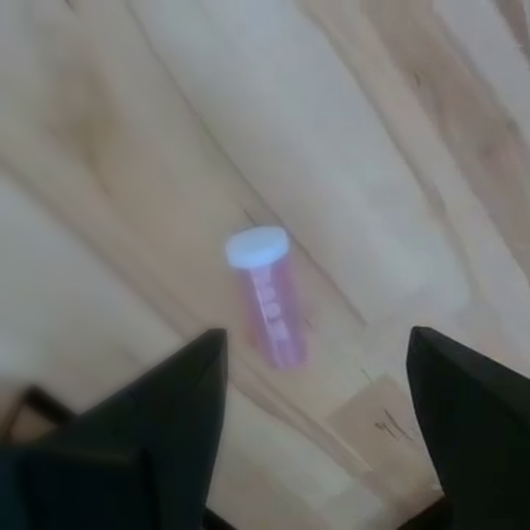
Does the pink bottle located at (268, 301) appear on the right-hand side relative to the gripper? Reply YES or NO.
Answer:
NO
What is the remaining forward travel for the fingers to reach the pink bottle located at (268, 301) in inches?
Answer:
4.4 in
